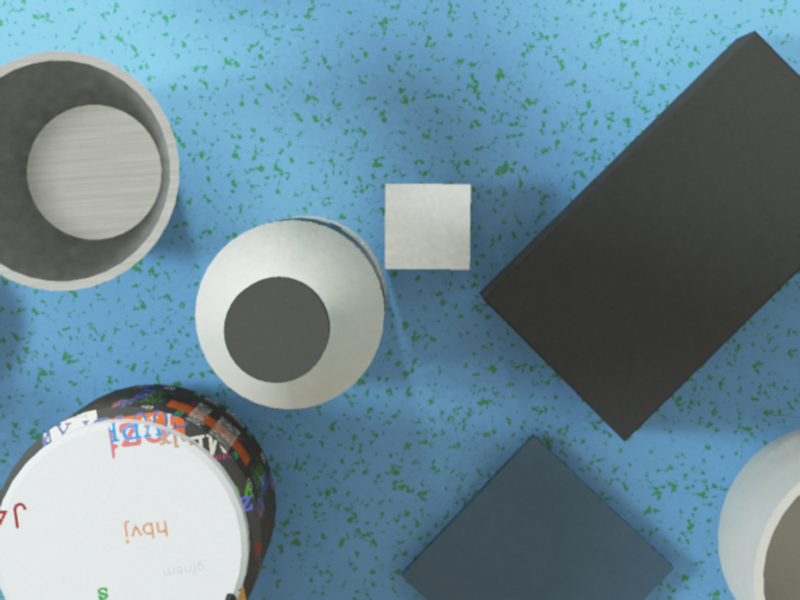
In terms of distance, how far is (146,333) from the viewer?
1019mm

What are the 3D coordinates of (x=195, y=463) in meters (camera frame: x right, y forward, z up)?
(-0.066, 0.892, -0.053)

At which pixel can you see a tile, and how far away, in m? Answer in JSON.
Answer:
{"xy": [537, 541], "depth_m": 1.012}

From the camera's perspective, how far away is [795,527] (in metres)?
1.018

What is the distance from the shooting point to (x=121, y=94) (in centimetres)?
95.6

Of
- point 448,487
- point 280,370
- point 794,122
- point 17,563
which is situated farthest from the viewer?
point 448,487

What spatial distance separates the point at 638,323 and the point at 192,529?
7.00 inches

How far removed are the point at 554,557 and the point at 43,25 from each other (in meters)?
0.270

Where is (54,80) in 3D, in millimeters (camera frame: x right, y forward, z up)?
(-118, 949, 75)

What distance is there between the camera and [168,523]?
0.893 metres

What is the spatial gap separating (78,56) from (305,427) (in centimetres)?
18.3

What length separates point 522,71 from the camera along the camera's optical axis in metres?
1.015

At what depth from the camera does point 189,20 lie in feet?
3.328

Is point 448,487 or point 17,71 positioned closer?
point 17,71

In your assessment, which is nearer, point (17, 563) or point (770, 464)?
point (17, 563)

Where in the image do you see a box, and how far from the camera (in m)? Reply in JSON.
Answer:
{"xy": [668, 241], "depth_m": 0.961}

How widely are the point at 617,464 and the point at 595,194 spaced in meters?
0.115

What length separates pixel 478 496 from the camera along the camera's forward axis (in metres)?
1.011

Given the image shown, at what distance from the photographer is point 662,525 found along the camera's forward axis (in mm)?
1022
